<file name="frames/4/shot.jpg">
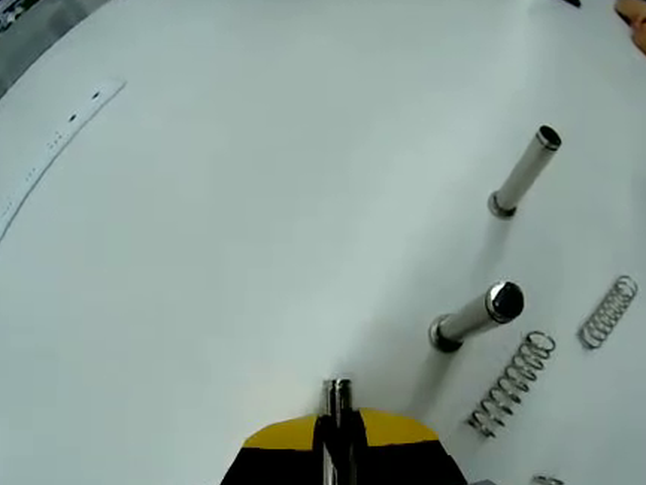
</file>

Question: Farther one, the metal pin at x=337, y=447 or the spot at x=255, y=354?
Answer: the spot at x=255, y=354

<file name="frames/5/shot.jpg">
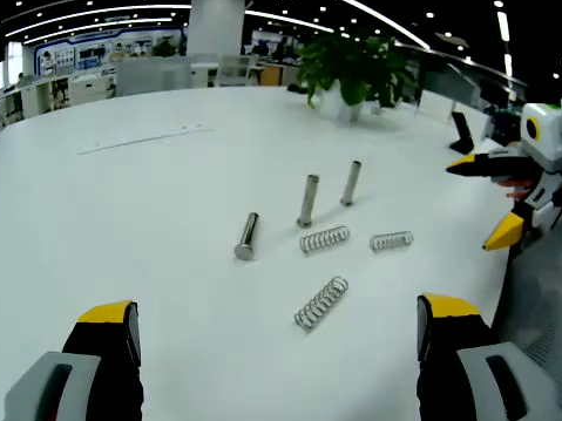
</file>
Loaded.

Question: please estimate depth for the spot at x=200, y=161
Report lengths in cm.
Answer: 37.3 cm

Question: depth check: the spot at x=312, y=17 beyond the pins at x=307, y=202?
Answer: yes

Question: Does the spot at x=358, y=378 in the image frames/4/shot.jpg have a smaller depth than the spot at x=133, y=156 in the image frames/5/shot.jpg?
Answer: yes

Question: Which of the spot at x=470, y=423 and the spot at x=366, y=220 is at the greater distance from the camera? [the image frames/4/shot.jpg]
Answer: the spot at x=366, y=220

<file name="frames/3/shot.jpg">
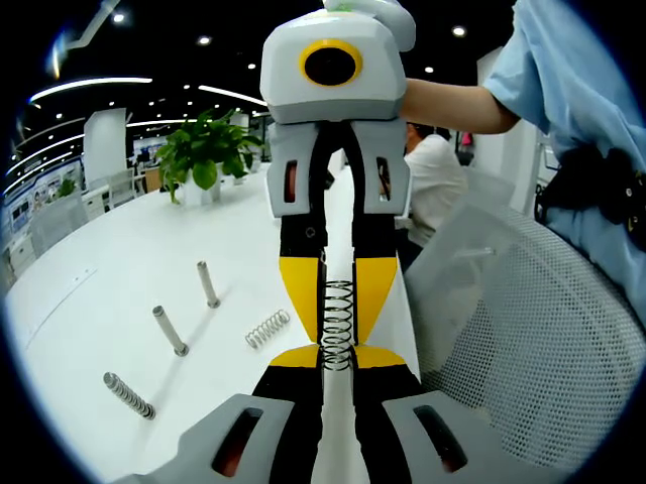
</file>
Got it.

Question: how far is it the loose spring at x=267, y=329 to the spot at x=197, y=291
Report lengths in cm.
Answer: 12.7 cm

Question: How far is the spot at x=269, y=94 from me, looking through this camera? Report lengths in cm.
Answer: 8.8 cm

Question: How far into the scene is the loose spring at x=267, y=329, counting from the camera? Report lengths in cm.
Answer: 20.4 cm

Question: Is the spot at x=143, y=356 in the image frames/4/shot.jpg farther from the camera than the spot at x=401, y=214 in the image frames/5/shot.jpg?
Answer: no

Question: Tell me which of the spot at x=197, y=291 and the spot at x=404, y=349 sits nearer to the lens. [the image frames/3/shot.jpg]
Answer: the spot at x=404, y=349

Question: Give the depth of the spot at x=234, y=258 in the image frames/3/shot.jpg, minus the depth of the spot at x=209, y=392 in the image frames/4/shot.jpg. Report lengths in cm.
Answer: 20.4 cm

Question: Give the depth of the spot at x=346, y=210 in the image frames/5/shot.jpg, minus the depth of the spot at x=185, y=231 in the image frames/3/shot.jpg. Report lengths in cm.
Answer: -10.5 cm

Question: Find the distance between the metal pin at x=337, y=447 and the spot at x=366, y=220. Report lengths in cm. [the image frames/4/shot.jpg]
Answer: 10.7 cm

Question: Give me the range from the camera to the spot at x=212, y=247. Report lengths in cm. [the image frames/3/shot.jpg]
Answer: 35.8 cm

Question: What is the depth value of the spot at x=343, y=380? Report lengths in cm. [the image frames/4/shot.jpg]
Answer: 12.2 cm

